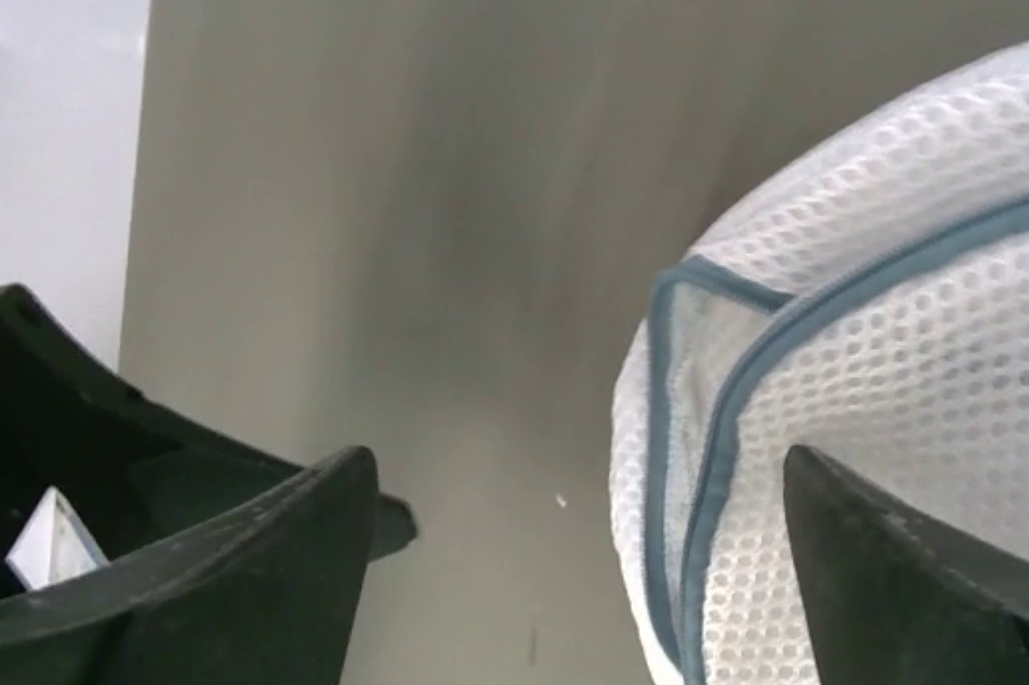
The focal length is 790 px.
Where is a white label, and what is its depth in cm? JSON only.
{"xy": [54, 550], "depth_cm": 18.3}
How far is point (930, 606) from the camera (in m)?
0.09
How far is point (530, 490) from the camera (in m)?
0.26
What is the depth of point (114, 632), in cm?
6.7
